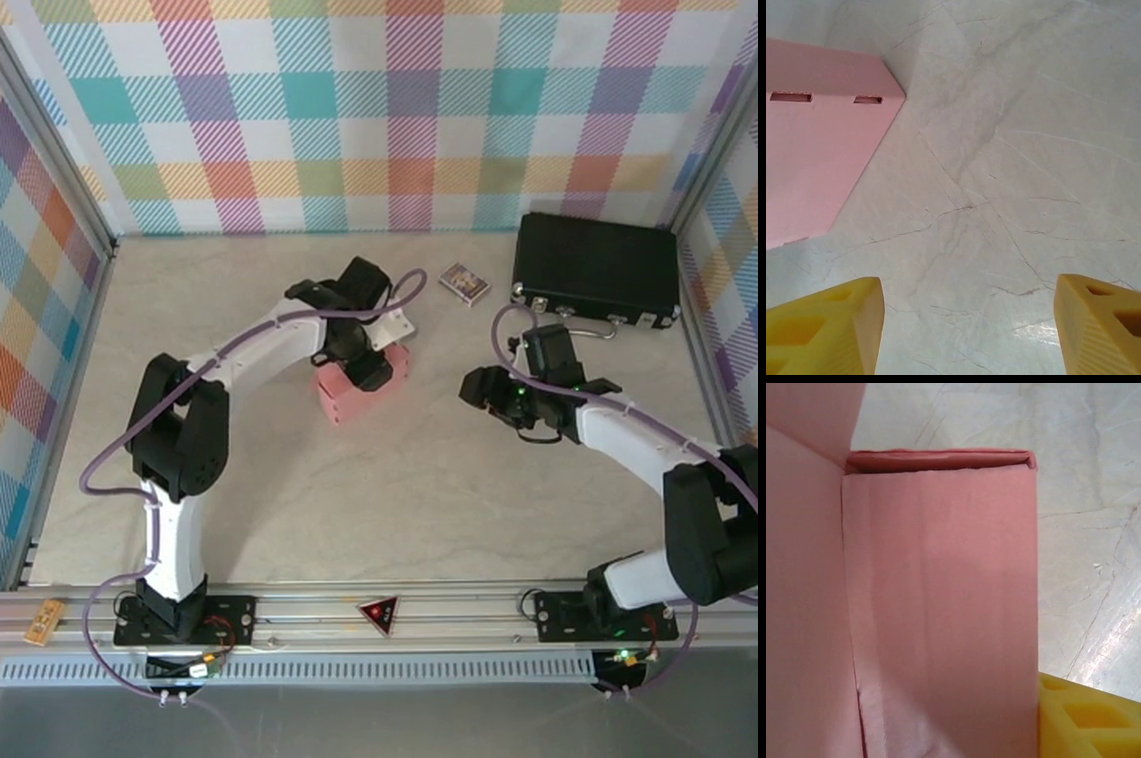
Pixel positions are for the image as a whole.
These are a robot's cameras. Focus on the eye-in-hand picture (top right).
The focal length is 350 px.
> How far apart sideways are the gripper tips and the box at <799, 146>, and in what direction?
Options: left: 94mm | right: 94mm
left: 94mm
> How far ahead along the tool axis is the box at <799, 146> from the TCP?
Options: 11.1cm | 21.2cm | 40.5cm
11.1cm
